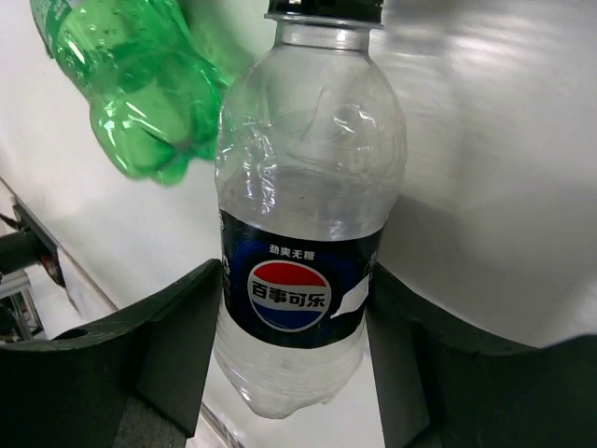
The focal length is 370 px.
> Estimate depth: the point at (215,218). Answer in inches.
Approx. 8.9in
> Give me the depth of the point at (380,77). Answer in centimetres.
Approx. 10.2cm
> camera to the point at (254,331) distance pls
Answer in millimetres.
Approx. 117mm
